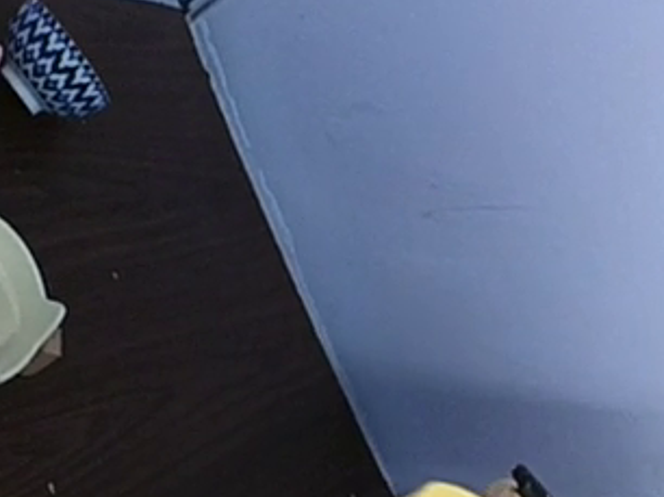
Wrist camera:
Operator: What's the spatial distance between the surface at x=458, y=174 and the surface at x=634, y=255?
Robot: 20.4 centimeters
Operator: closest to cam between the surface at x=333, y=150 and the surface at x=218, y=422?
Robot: The surface at x=218, y=422
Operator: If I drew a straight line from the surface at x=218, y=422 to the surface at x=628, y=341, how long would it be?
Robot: 41.5 centimeters
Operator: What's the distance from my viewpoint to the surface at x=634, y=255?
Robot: 68.9 centimeters
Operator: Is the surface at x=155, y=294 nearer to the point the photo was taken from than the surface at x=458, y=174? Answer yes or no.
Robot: Yes
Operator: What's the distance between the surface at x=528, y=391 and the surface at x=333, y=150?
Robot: 34.9 centimeters
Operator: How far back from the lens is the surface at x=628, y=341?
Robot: 70.0 centimeters
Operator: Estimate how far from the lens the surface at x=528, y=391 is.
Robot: 75.6 centimeters
